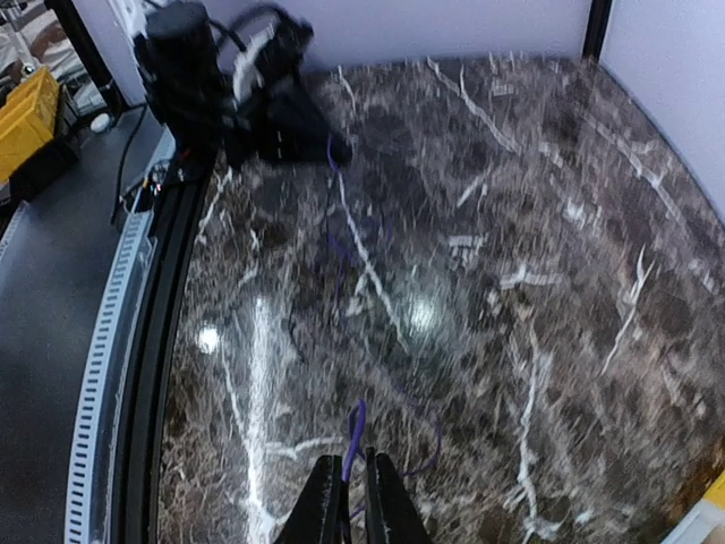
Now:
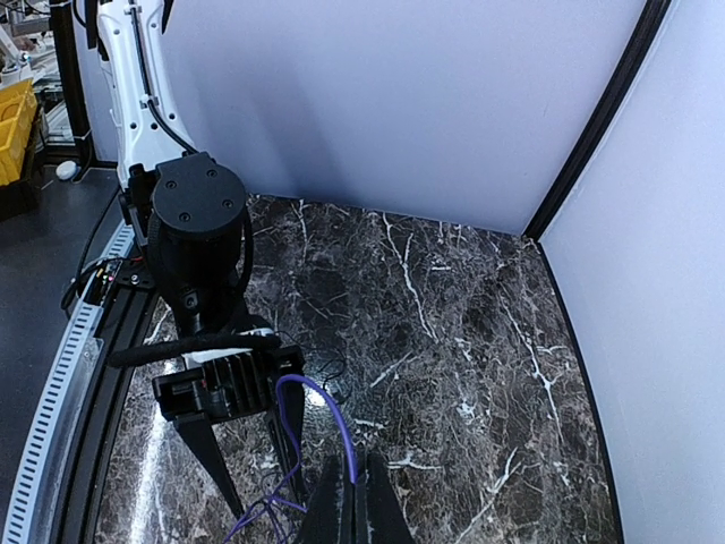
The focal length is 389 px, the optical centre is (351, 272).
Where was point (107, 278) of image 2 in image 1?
[154, 186]
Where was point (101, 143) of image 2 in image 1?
[125, 85]
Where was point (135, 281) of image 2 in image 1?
[181, 175]
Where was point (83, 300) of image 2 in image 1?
[133, 213]
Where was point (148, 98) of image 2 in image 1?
out of view
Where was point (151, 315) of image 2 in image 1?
[203, 200]
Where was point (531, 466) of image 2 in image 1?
[666, 269]
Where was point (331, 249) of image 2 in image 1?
[381, 97]
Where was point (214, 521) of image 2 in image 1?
[298, 392]
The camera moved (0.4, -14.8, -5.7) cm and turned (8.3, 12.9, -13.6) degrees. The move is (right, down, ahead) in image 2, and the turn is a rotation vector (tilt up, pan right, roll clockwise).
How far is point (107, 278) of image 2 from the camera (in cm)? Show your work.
Match in image 1: (154, 186)
Lens distortion: too large to triangulate
Depth ≈ 52.5 cm
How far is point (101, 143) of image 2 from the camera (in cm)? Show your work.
Match in image 1: (125, 85)
Lens distortion: too large to triangulate
Depth ≈ 66.5 cm
